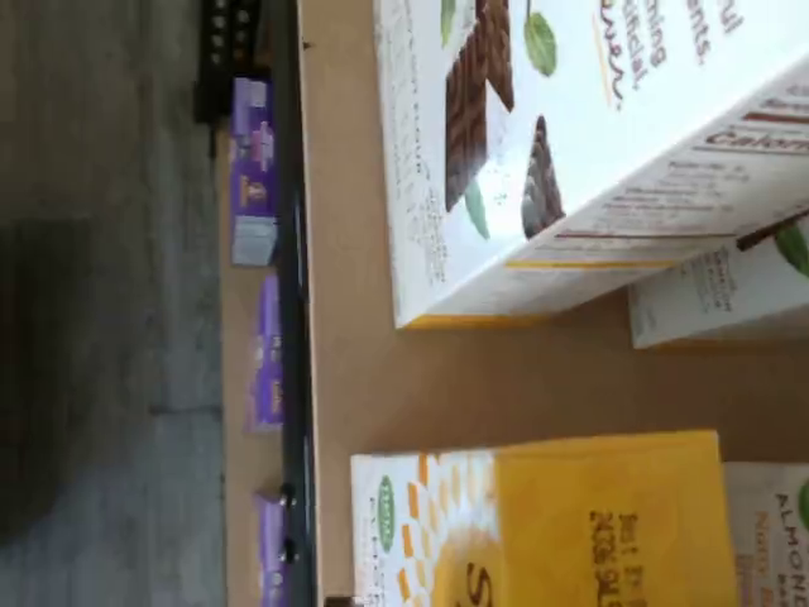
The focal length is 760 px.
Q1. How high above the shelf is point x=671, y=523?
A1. 0.135 m.

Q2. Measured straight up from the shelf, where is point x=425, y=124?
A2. 0.056 m.

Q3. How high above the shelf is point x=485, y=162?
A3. 0.097 m.

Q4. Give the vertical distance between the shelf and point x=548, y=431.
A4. 0.000 m.

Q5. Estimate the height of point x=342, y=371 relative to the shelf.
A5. 0.000 m.

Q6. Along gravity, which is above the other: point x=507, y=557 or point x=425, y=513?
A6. Point x=507, y=557.

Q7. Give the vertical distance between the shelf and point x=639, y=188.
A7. 0.146 m.

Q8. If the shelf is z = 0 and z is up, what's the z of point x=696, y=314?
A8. 0.040 m.

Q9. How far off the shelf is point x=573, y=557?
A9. 0.135 m.

